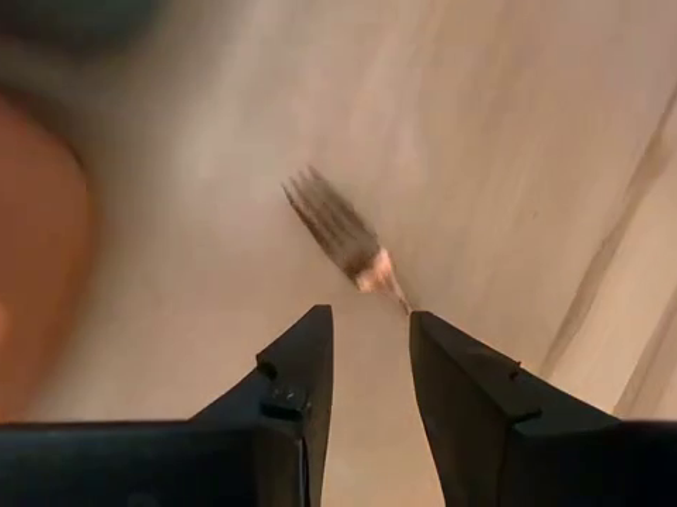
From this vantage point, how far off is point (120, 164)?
approx. 21.5 cm

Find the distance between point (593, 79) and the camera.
approx. 23.2 cm

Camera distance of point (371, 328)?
approx. 23.2 cm

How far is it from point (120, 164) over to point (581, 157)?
approx. 22.9 cm

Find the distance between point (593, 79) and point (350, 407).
approx. 20.8 cm

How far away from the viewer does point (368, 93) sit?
approx. 22.3 cm

